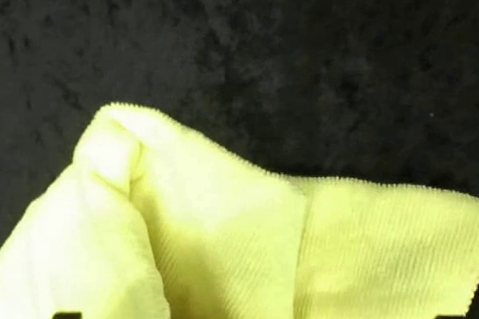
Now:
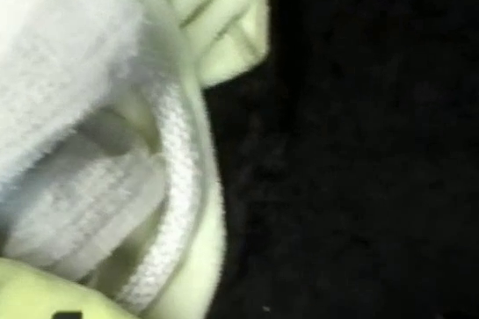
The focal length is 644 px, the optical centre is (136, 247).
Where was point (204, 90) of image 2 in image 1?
out of view
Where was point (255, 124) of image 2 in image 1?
out of view
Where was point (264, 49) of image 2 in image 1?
out of view
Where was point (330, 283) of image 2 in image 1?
out of view
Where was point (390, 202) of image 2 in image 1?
out of view
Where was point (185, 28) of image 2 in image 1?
out of view
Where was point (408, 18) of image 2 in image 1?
out of view
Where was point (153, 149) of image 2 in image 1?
out of view
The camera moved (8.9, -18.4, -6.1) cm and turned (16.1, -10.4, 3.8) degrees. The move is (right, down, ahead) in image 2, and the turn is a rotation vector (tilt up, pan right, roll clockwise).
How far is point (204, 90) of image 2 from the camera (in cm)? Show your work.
Match in image 1: out of view, so can't triangulate
Depth ≈ 26.8 cm
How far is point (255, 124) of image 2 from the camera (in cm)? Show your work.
Match in image 1: out of view, so can't triangulate
Depth ≈ 26.2 cm
